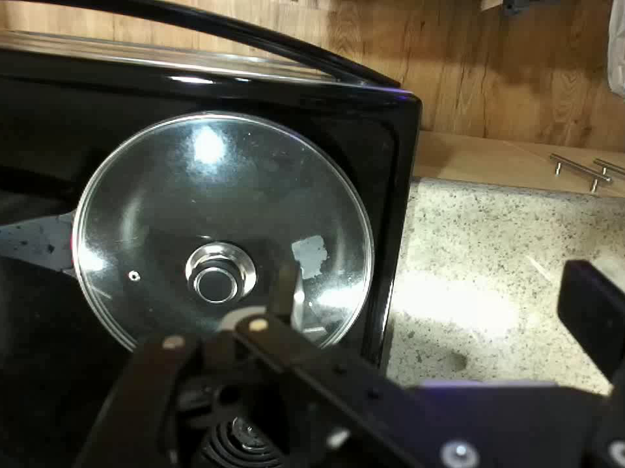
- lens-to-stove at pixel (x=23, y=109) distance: 46 centimeters
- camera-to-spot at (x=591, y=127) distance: 149 centimeters
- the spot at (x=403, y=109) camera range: 46 centimeters
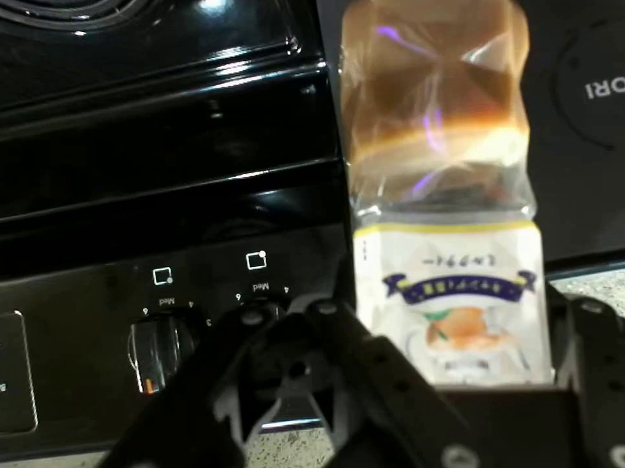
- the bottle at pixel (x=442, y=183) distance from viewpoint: 15 centimeters
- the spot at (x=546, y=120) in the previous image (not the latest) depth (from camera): 148 centimeters
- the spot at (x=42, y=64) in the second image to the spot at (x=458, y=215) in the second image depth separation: 23 centimeters
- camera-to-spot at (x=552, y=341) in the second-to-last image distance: 64 centimeters
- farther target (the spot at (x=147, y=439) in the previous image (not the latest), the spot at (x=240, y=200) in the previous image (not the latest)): the spot at (x=240, y=200) in the previous image (not the latest)
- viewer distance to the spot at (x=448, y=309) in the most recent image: 14 centimeters
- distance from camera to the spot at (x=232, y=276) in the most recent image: 35 centimeters
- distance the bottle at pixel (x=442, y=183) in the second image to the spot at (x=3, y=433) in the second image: 41 centimeters
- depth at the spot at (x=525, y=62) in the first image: 142 centimeters
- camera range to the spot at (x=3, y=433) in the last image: 39 centimeters
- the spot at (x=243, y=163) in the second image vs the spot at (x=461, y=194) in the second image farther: the spot at (x=243, y=163) in the second image
